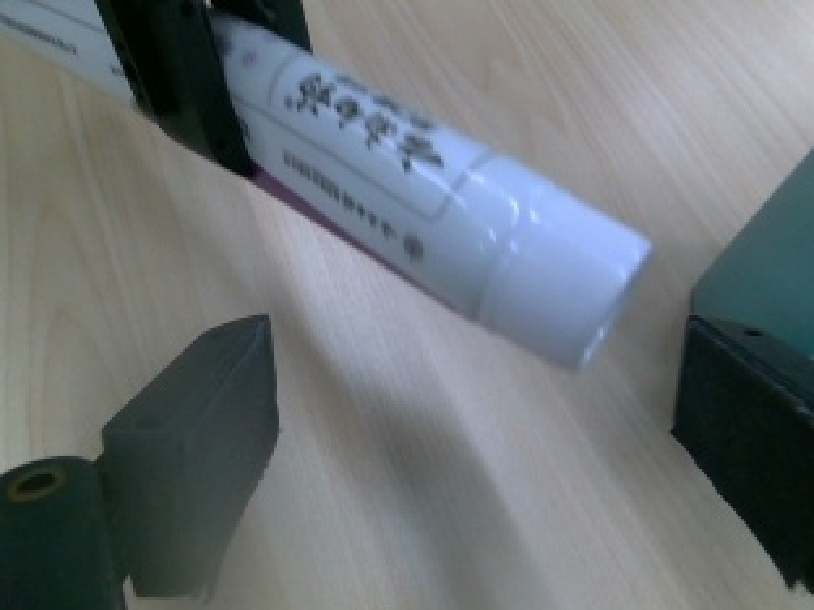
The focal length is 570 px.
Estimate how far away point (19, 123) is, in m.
0.19
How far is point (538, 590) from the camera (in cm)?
14.9
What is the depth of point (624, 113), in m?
0.24
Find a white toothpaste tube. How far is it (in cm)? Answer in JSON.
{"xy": [517, 254], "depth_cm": 9.3}
